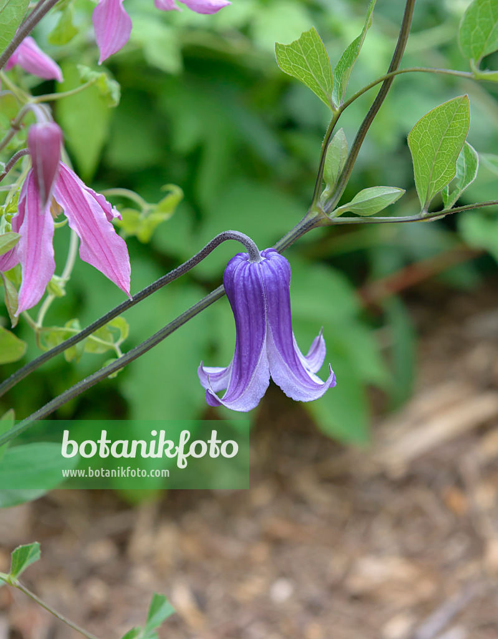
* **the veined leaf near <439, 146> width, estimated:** 1.4 cm.
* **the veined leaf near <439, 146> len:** 3.0 cm.
